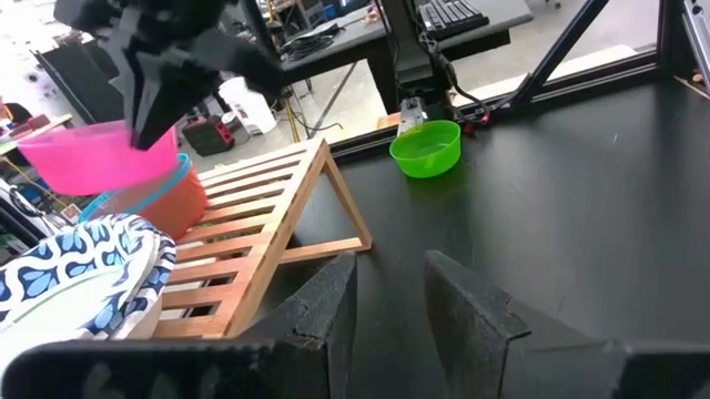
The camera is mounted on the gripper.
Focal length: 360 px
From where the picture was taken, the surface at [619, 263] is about 14.0 inches away.
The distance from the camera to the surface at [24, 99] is 164.5 inches.
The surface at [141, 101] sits 10.4 inches from the camera.
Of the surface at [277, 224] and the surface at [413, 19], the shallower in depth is the surface at [277, 224].
